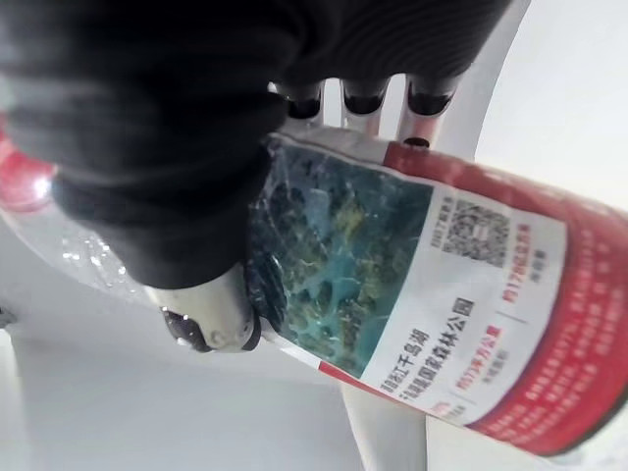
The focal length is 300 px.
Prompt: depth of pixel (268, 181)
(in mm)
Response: 75 mm.

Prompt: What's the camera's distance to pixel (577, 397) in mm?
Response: It's roughly 67 mm from the lens.

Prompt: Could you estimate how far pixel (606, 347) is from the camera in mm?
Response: Looks like 65 mm.

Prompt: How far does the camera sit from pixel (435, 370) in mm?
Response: Somewhere near 71 mm.

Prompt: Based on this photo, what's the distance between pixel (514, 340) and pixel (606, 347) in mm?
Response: 20 mm

